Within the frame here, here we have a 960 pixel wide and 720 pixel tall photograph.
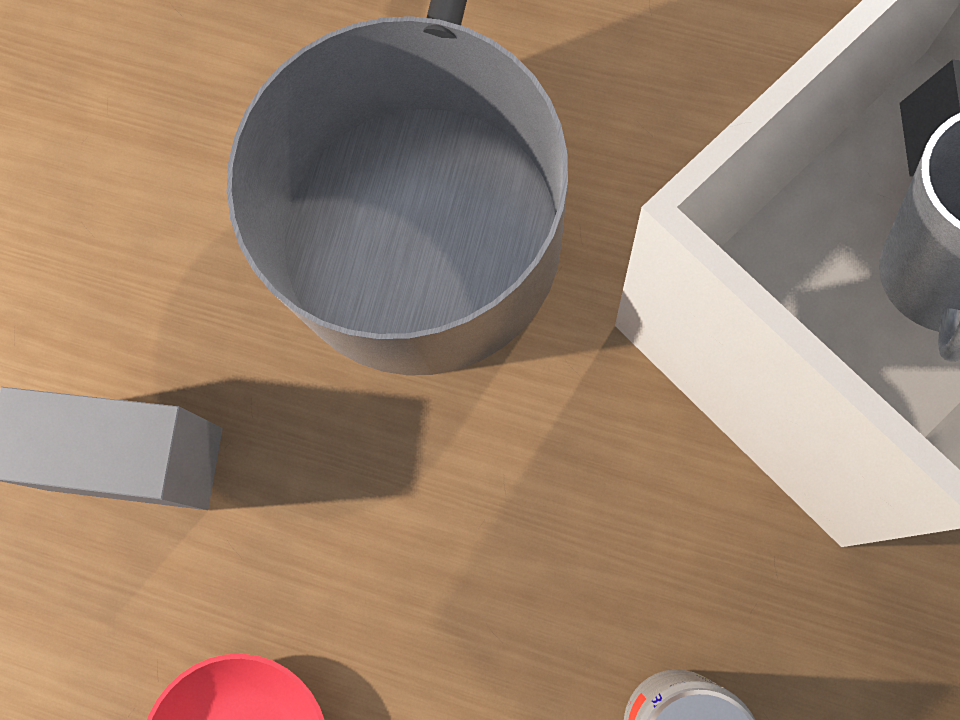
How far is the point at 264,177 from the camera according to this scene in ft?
2.19

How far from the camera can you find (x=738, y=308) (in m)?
0.48

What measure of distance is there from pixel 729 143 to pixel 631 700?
13.21 inches

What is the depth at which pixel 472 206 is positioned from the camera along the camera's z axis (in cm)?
71.6

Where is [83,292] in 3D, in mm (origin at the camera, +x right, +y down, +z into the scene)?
(-276, -47, 726)

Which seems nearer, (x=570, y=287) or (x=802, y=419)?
(x=802, y=419)

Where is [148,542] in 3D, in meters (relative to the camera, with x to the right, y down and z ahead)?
(-0.218, 0.120, 0.685)

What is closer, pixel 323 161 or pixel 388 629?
pixel 388 629

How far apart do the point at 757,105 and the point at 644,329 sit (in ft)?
0.61

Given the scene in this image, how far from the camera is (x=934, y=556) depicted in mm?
649

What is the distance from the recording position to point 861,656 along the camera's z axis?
2.096 ft

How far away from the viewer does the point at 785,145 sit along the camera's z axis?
1.889 feet

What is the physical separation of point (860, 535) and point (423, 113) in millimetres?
400

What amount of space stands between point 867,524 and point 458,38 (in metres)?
0.37

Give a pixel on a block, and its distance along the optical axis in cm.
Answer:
(107, 448), 61.4 cm

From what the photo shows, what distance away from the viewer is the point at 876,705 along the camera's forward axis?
632mm

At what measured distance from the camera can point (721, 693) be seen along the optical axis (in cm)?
53.9

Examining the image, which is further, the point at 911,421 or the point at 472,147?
the point at 472,147
